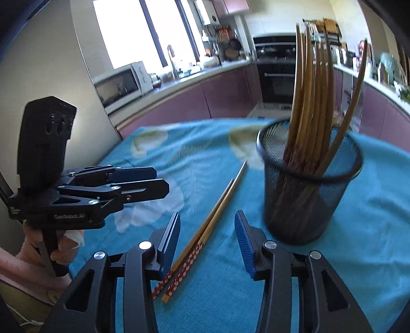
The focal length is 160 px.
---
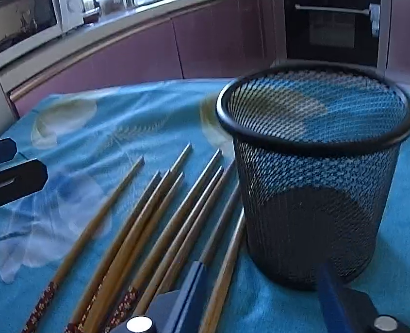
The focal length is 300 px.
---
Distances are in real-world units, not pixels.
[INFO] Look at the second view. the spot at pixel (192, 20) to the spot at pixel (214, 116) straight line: 108.4 cm
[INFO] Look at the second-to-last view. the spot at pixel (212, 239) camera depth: 16.6 cm
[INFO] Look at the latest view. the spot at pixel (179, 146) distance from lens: 29.5 cm
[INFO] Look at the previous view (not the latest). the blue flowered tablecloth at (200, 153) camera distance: 29.7 cm
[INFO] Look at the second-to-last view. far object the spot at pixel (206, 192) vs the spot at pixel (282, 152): The spot at pixel (206, 192)
